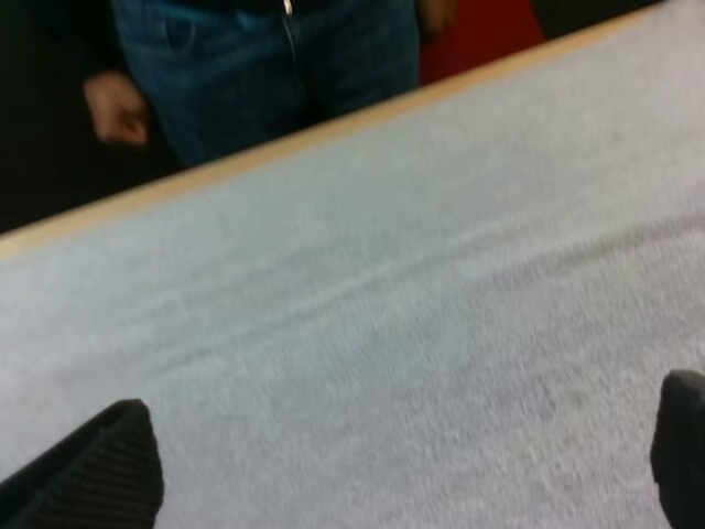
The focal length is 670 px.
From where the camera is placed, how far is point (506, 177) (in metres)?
0.594

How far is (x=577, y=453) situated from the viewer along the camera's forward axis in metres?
0.376

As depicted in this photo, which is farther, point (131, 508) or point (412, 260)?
point (412, 260)

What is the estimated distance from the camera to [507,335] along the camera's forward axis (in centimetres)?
45.4

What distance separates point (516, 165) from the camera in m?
0.607

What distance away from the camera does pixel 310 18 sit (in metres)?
0.732

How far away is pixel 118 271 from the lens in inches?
24.55

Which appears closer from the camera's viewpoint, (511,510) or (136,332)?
(511,510)

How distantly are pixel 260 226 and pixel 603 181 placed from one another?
304mm

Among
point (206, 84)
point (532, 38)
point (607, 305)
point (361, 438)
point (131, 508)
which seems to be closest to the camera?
point (131, 508)

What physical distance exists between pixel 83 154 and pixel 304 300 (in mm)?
602

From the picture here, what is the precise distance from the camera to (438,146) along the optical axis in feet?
2.169

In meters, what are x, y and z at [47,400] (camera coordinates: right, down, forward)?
(-0.242, 0.094, 0.514)

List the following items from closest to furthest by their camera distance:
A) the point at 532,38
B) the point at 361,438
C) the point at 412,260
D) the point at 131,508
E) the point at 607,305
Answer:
the point at 131,508 → the point at 361,438 → the point at 607,305 → the point at 412,260 → the point at 532,38

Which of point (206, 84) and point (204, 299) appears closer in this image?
point (204, 299)

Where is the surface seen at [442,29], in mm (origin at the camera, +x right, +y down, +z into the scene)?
(102, -332, 907)

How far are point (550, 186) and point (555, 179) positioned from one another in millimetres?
12

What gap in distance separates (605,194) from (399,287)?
186 millimetres

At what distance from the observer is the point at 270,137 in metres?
0.780

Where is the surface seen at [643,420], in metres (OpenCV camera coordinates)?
(0.157, 0.082, 0.383)

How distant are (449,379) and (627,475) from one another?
120 millimetres

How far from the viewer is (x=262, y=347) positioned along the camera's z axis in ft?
1.643

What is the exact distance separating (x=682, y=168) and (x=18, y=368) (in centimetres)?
56.5
